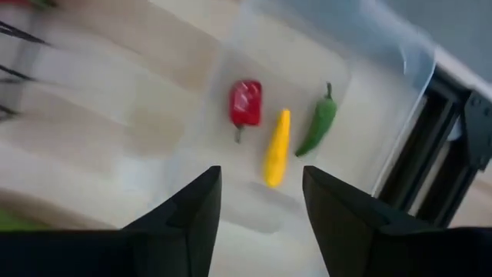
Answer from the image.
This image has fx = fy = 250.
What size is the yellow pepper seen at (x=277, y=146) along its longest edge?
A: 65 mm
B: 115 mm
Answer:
A
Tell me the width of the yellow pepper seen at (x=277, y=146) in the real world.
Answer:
16 mm
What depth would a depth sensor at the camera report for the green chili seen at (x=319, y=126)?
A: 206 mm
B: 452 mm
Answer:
A
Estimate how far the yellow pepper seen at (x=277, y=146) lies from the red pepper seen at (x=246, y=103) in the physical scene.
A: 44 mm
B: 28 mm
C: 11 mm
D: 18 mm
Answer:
A
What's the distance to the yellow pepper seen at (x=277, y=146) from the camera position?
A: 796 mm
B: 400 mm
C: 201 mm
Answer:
C
